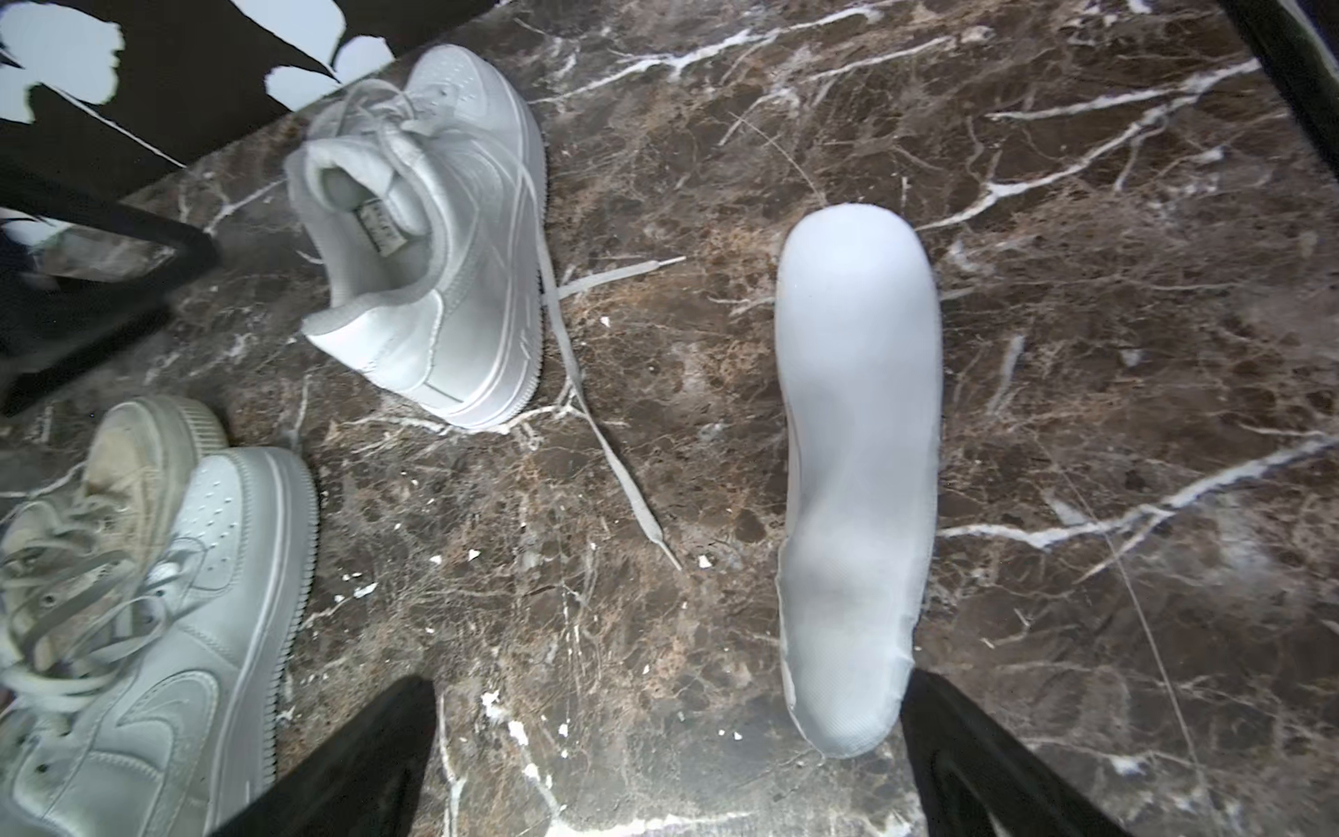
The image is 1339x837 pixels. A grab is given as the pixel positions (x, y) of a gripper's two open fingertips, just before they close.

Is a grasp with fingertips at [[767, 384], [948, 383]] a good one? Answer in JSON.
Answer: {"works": true}

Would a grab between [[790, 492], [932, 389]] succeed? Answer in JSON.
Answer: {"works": false, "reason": "too_narrow"}

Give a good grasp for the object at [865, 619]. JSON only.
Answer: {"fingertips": [[769, 449], [960, 446]]}

